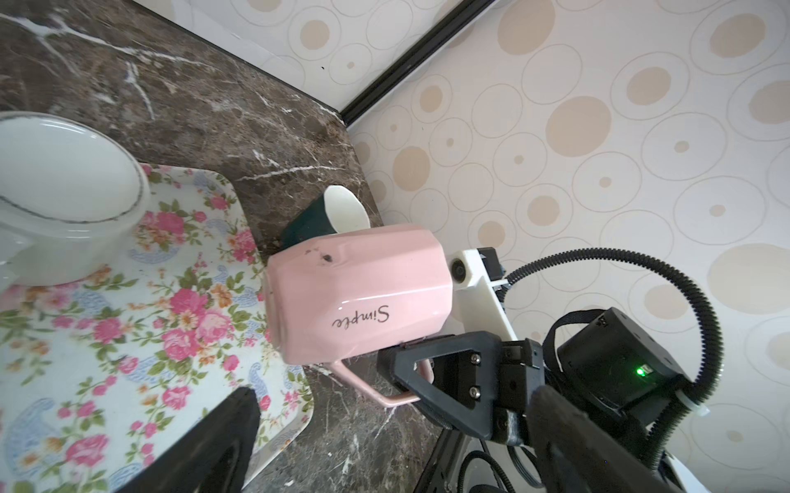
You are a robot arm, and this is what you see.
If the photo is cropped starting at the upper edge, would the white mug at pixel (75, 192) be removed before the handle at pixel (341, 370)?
yes

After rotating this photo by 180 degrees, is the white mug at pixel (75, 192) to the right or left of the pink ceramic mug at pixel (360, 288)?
right

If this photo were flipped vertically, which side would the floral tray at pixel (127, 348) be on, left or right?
left

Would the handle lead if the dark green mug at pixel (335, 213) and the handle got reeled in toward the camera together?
yes

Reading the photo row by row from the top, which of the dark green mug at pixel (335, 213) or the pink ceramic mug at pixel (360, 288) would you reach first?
the dark green mug

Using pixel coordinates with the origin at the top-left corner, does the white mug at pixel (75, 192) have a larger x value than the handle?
no

